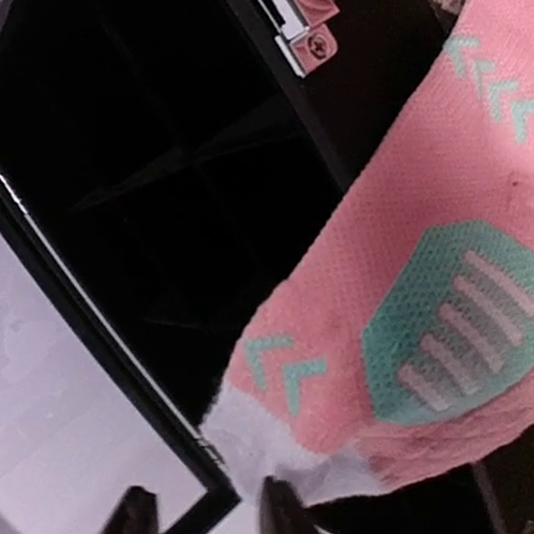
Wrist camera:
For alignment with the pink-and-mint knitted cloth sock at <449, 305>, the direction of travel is right.
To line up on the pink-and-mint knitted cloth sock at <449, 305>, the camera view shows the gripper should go up.
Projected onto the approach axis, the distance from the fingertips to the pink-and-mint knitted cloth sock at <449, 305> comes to 16 mm.
